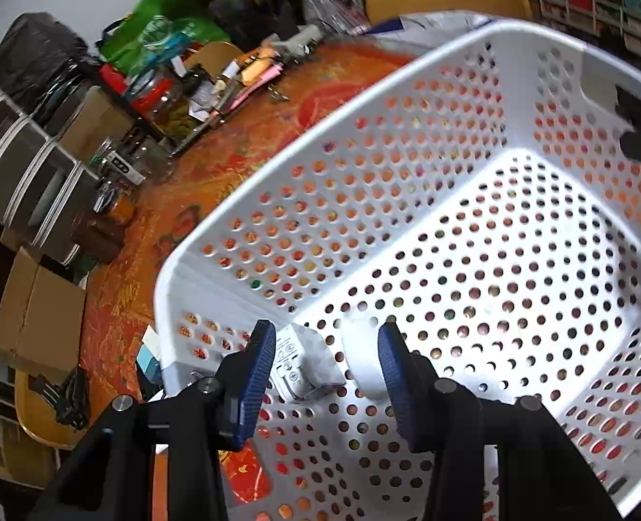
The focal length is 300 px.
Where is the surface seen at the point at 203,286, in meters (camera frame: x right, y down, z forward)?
(-0.075, 0.017, 0.178)

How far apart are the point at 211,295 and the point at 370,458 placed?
15.5 cm

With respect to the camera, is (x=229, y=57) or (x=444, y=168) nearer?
(x=444, y=168)

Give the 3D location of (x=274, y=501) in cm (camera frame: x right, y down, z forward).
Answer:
(-2.2, 11.6, 10.6)

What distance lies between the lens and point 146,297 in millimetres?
395

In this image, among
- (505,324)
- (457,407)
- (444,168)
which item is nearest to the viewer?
(457,407)

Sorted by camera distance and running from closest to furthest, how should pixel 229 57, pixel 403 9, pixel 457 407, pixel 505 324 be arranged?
1. pixel 457 407
2. pixel 505 324
3. pixel 403 9
4. pixel 229 57

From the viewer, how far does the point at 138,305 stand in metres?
0.397

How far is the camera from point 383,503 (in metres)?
0.148

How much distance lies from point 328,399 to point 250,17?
1.255m

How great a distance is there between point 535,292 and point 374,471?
0.545ft

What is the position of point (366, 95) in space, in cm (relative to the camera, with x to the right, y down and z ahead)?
(2.7, -9.7, 15.4)

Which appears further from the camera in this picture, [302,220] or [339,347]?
[339,347]

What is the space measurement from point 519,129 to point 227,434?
286mm

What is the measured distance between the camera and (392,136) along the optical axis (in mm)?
178

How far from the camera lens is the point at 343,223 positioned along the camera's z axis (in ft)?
0.685

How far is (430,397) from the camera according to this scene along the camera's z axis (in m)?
0.072

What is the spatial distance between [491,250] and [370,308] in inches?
4.03

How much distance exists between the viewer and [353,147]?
6.77 inches

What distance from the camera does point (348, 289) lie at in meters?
0.238

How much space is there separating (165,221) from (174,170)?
5.96 inches

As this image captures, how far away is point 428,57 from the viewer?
14.9 centimetres

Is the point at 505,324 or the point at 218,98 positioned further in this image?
the point at 218,98
